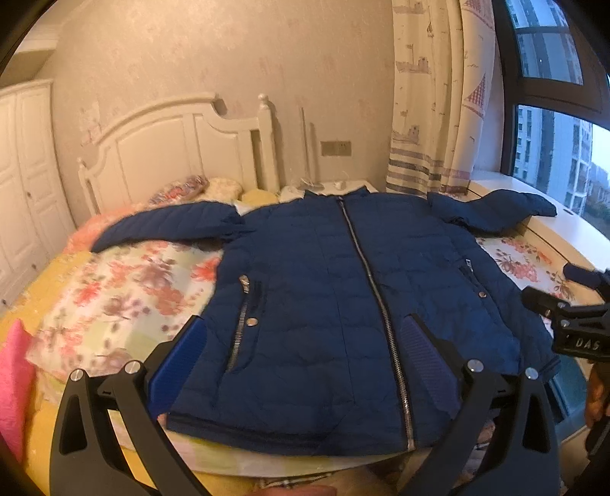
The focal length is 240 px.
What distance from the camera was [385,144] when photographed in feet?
4.156

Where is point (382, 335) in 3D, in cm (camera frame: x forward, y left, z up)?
(25.9, -9.5, -10.2)

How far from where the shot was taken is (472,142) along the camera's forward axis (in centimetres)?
56.1

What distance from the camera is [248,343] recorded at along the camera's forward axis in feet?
0.901

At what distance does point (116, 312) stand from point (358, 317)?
390mm

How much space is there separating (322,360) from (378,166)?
4.418ft

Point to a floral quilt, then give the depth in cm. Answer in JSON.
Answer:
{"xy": [126, 289], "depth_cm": 33.6}

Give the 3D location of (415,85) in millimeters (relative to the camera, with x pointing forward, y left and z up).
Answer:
(819, -529, 786)

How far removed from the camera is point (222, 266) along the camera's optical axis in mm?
407

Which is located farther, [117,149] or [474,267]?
[117,149]

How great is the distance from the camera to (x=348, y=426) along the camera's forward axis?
0.562 ft

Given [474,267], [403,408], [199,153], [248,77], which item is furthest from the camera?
[199,153]

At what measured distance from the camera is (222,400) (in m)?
0.197

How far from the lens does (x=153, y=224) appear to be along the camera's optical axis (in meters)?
0.496

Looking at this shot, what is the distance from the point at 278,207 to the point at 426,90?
0.910 m

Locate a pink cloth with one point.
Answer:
(13, 381)

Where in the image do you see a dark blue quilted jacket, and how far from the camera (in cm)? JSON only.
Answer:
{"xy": [336, 305], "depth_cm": 31.1}

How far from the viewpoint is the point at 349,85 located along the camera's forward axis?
107.7 cm

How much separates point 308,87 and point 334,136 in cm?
33.0
